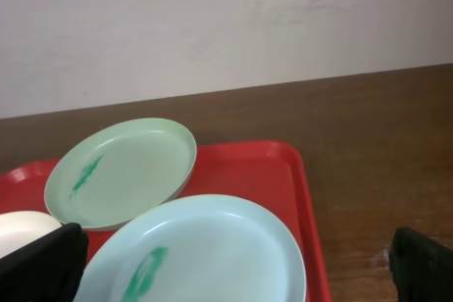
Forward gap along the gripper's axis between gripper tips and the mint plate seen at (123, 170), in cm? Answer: 28.5 cm
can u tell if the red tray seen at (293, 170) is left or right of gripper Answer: Right
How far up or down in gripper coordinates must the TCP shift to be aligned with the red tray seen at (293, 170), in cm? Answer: 13.3 cm down
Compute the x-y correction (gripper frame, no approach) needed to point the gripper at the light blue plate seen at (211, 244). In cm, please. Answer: 2.5 cm to the left and 15.8 cm down
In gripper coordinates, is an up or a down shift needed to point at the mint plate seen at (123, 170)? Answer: Down
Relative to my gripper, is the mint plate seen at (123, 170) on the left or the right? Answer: Left
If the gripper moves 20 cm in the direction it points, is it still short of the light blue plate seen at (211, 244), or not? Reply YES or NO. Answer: NO
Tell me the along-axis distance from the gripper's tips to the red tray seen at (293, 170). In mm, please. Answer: 247 mm
